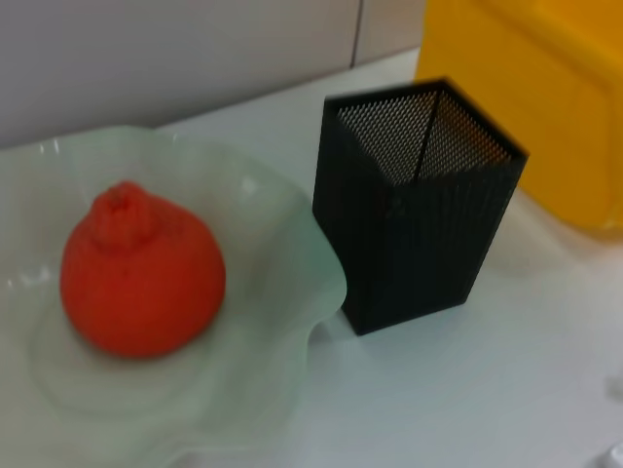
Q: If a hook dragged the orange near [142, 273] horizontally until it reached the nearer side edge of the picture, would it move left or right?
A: left
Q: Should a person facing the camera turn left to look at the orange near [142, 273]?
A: no
